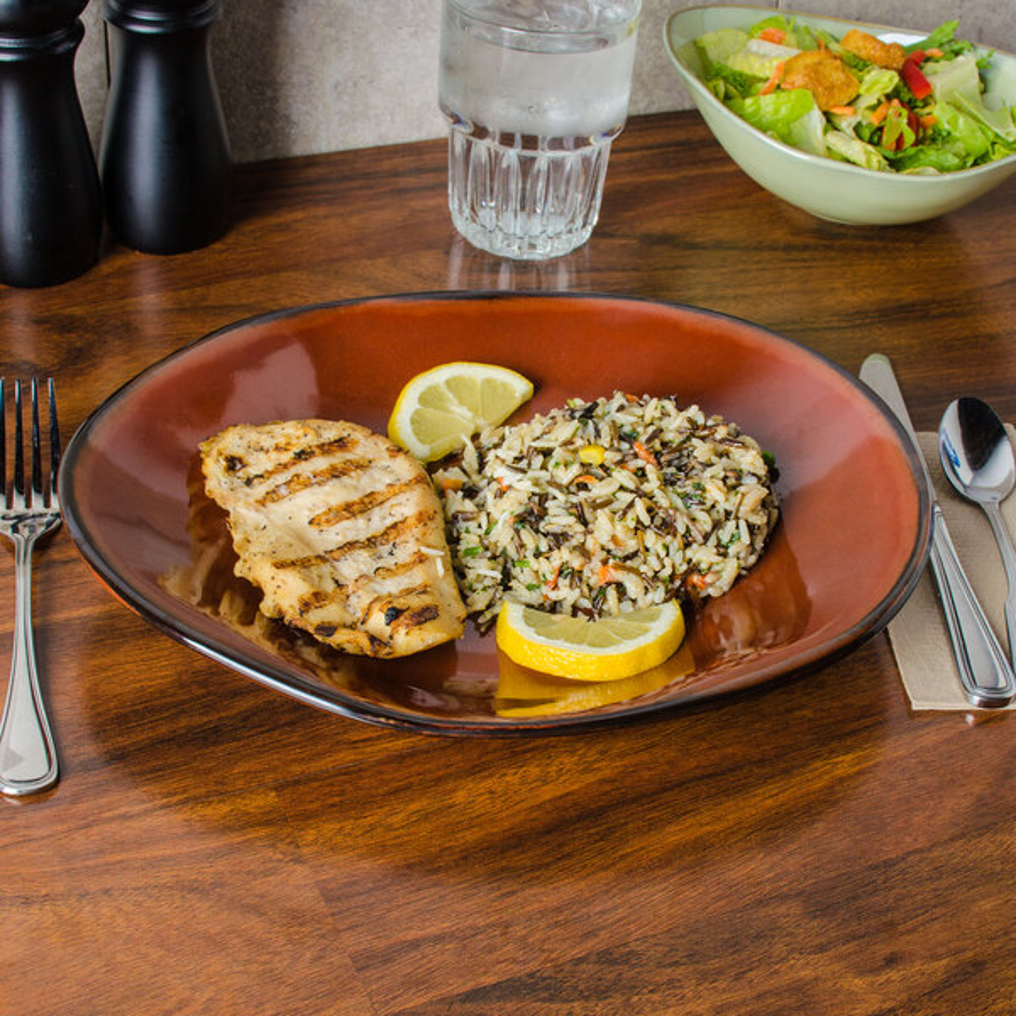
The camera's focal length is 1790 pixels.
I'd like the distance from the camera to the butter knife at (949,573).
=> 72 centimeters
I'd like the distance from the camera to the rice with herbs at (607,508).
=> 72 centimeters
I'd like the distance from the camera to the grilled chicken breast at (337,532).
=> 70 centimeters
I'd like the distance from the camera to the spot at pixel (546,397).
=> 80 centimeters
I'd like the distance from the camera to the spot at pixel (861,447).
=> 73 centimeters
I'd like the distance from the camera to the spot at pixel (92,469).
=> 68 centimeters
